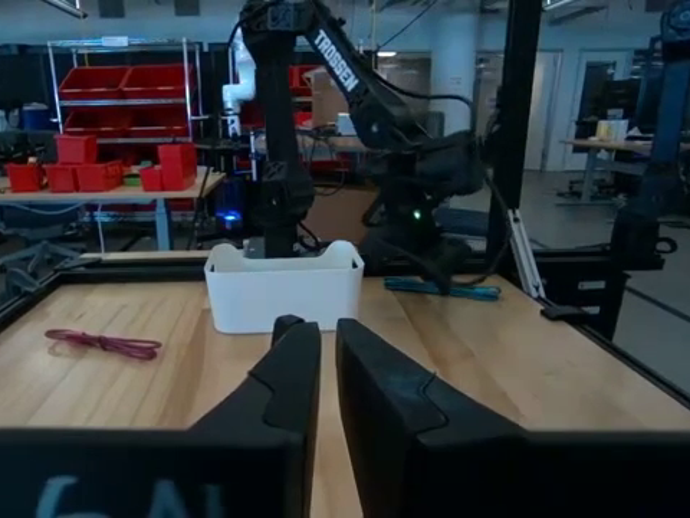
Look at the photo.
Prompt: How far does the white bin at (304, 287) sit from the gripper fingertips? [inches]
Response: 17.5

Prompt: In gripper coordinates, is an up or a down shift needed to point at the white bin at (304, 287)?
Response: down

